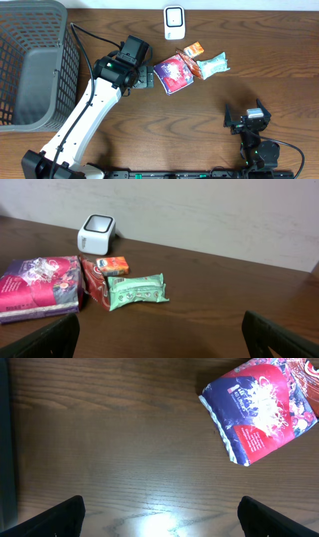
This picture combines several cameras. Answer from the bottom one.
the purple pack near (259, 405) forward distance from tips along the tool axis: 0.151 m
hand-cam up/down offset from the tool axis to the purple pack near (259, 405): 0.028 m up
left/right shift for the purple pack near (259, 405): 0.134 m right
